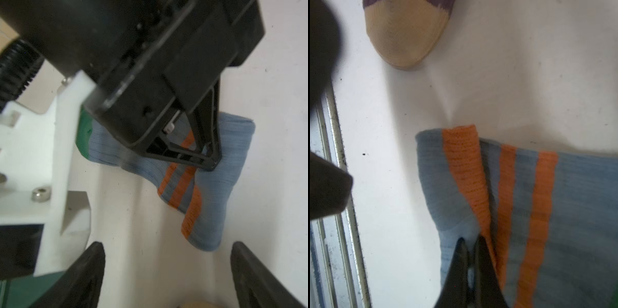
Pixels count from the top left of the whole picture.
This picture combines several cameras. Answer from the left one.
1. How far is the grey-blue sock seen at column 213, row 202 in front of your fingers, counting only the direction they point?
0.042 m.
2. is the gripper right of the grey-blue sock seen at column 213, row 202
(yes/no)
No.
